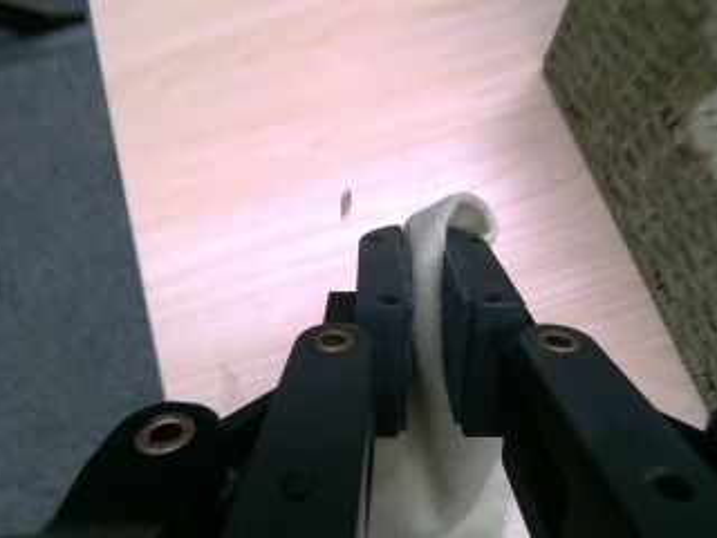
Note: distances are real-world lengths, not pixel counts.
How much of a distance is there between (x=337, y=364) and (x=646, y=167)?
20.8 centimetres

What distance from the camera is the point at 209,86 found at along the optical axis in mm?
288

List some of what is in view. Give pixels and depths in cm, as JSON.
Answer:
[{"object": "cloth", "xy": [433, 370], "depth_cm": 10.4}]

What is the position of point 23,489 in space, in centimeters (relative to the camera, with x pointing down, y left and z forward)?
(36.3, 55.0, 82.5)

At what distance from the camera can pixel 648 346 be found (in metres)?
0.232

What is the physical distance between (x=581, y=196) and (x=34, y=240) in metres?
1.005

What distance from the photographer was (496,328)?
83mm

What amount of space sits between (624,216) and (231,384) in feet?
0.700

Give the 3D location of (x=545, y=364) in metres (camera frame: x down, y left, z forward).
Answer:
(0.014, -0.027, 0.069)

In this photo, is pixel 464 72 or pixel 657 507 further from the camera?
pixel 464 72

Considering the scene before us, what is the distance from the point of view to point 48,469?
831mm

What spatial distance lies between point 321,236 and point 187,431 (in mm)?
198

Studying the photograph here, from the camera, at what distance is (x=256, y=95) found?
0.285 meters

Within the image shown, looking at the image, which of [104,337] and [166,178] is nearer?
[166,178]

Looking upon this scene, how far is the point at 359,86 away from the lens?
0.284m

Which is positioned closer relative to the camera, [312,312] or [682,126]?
[682,126]

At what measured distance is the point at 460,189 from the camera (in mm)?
262

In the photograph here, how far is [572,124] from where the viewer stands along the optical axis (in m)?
0.264
